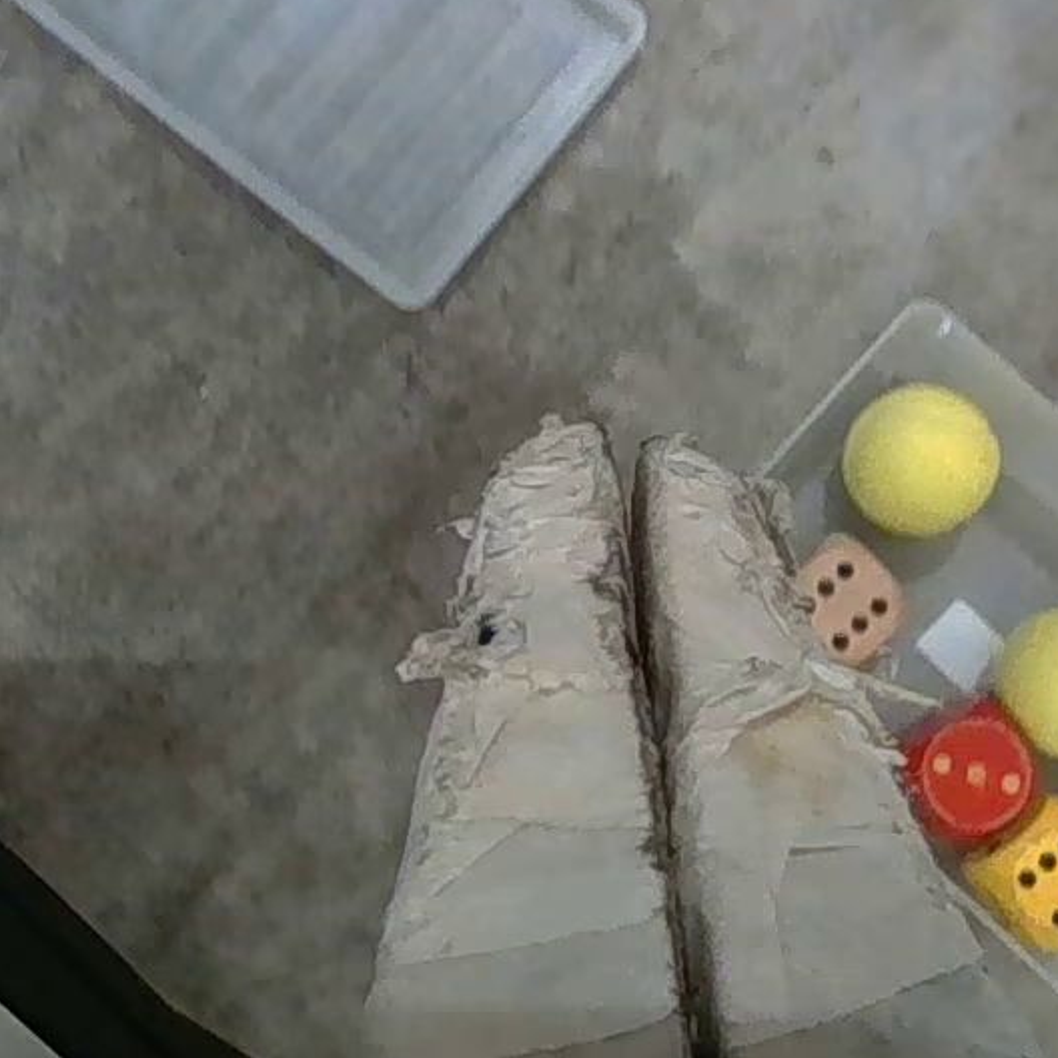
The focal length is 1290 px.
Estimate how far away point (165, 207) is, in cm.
61.4
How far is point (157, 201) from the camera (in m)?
0.614
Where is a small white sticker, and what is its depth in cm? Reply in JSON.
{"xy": [956, 644], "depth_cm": 57.8}
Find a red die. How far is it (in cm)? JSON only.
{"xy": [974, 784], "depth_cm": 52.5}
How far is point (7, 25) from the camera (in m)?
0.625
